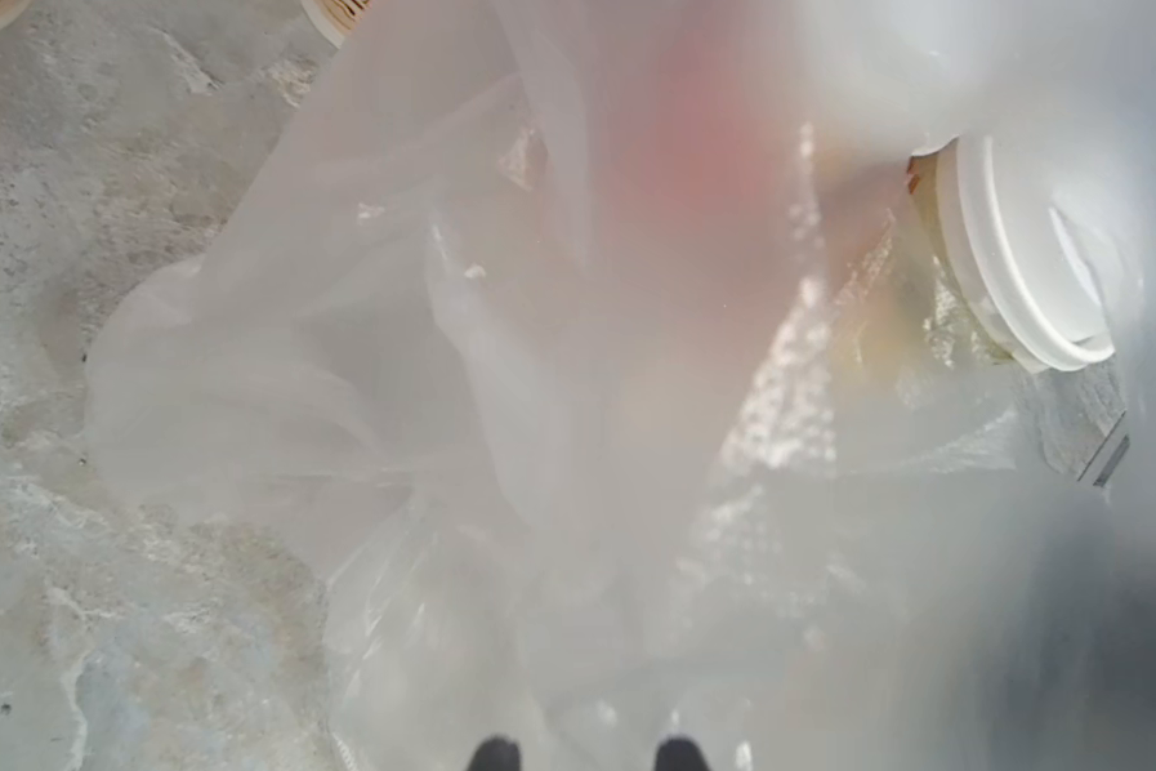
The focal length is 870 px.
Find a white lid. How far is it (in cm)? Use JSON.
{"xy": [1011, 253], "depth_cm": 26.3}
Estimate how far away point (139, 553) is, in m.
0.251
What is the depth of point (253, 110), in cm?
30.0
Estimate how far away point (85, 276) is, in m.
0.259
